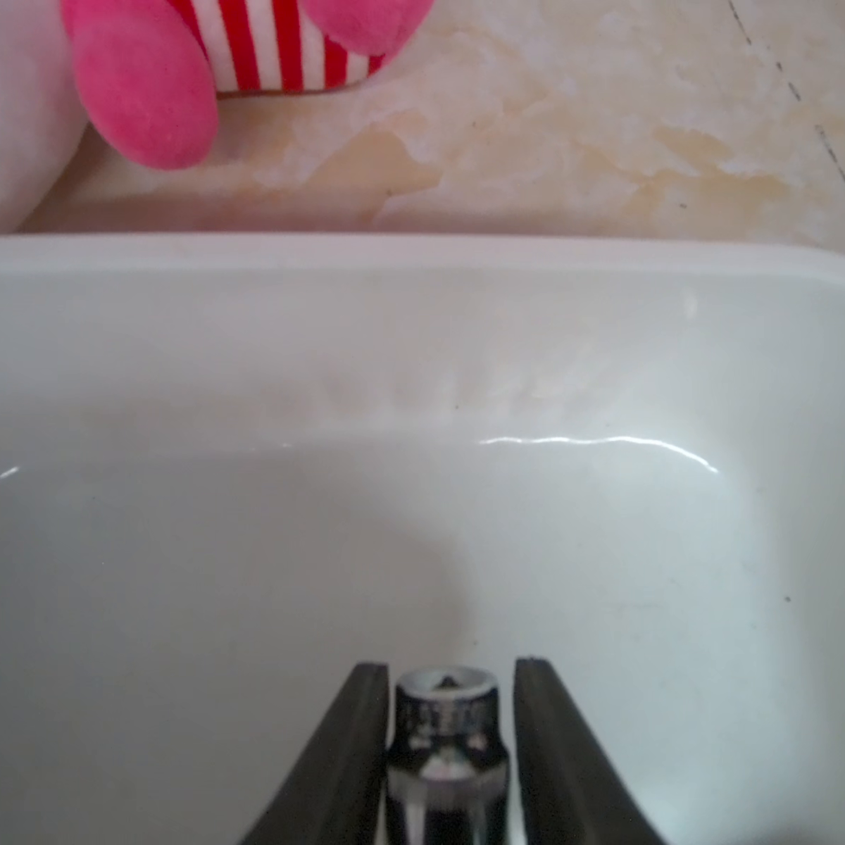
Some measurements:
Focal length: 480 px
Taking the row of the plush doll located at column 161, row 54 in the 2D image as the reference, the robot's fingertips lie below it.
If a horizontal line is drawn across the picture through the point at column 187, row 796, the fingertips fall above it.
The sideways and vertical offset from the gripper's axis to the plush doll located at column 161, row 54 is 0.063 m to the left and 0.108 m up.
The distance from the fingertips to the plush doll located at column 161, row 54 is 0.141 m.
